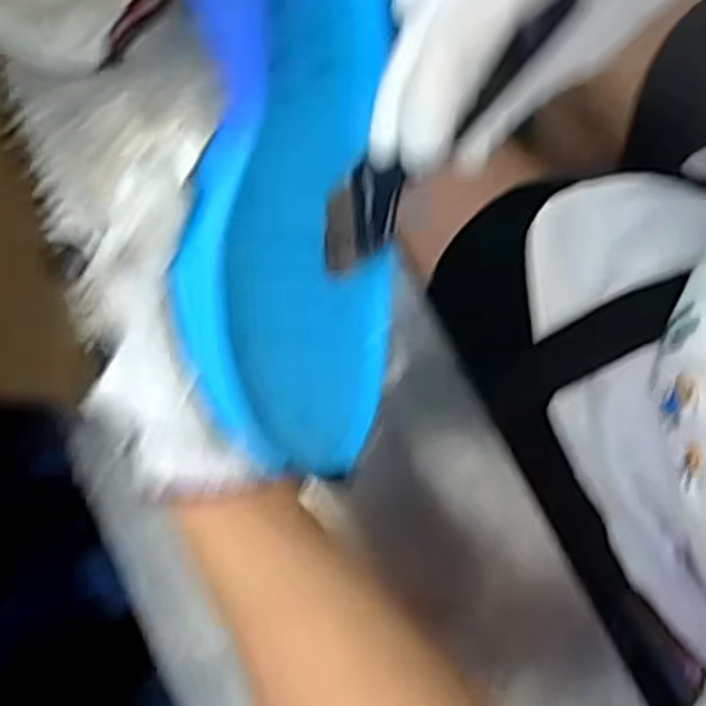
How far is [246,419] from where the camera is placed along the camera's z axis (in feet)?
0.957

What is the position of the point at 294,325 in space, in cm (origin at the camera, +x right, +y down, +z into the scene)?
(-2.1, -1.1, 32.6)

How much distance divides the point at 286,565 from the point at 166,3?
466 millimetres

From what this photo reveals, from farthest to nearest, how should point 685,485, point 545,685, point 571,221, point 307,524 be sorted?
point 545,685
point 571,221
point 307,524
point 685,485

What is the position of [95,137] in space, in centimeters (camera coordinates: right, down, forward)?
(-18.3, -15.7, 61.3)

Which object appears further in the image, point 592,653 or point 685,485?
point 592,653

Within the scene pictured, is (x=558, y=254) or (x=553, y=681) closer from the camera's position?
(x=558, y=254)

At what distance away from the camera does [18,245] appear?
23.10 inches

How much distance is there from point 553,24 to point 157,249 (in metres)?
0.153

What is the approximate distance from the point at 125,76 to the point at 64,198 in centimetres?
10.0

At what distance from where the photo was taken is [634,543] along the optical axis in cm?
43.0

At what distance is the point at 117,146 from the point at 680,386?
44.5 cm

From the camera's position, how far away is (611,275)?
0.416m

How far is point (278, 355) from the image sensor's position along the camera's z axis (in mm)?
318

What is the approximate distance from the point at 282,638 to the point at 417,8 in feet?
0.729

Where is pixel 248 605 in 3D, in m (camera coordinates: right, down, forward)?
(-0.034, 0.086, 0.308)

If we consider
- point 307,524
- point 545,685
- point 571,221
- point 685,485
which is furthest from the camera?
point 545,685

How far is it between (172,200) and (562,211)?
226 mm

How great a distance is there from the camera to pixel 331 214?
34.2 cm

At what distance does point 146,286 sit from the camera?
11.57 inches

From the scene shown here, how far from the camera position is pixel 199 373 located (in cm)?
29.5

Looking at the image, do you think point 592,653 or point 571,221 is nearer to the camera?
point 571,221

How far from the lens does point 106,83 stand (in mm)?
617
